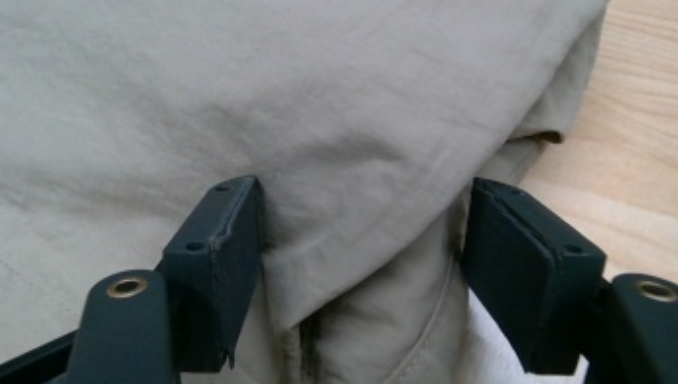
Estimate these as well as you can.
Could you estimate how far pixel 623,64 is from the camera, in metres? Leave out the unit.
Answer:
0.165
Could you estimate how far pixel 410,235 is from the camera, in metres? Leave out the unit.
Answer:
0.087
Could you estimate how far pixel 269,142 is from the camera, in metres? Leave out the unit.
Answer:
0.102
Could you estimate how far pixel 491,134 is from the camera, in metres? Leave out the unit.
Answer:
0.091
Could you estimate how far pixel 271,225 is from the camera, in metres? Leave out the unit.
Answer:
0.100
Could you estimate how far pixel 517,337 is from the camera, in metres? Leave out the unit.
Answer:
0.078
